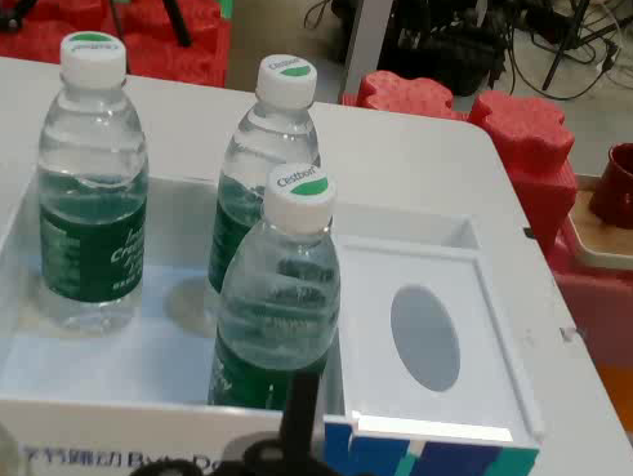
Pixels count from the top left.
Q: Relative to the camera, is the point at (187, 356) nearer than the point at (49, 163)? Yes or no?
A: No
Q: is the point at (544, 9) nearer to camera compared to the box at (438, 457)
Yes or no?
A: No
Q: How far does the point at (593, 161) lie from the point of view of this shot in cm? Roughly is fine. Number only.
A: 199
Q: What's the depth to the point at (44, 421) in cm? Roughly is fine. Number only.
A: 37
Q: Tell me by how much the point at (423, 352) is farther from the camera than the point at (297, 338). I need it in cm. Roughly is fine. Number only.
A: 8
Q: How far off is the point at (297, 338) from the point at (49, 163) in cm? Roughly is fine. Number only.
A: 17
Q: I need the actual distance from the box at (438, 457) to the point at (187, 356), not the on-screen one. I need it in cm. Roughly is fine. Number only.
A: 18
